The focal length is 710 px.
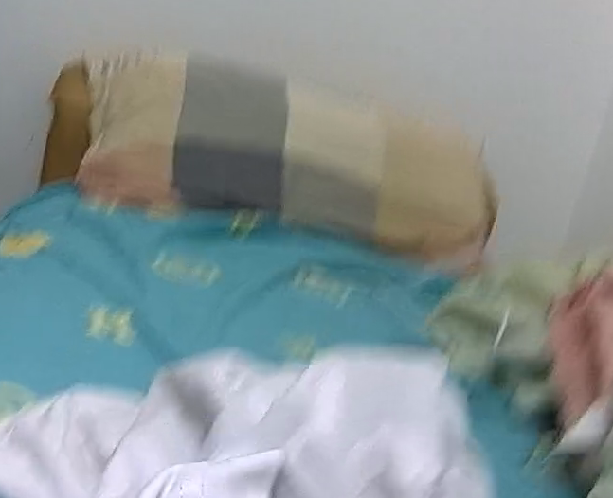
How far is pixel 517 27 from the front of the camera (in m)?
1.40

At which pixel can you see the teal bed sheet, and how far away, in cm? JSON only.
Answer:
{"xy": [97, 279], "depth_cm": 70.2}

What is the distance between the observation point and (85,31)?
4.076 feet

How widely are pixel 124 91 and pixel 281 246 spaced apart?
1.303 feet

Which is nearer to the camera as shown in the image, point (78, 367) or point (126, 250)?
point (78, 367)

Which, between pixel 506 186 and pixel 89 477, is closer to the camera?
pixel 89 477

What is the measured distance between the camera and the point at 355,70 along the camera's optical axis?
135.6cm

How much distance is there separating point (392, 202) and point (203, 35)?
477 millimetres

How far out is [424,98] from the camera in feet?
4.58

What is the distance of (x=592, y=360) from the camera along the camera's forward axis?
69.7cm

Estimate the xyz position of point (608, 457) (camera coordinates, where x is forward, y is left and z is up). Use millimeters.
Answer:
(556, -271, -165)

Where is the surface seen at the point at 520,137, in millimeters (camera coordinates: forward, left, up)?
(1458, -464, 246)

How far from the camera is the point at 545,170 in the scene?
4.882 ft

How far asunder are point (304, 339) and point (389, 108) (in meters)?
0.67

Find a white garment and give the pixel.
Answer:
[324, 450]

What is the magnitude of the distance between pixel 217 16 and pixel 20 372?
0.95 metres

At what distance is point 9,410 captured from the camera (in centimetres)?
44.8

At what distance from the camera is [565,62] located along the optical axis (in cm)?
143.4

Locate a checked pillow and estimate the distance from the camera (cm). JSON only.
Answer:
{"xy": [286, 156], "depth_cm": 109.8}
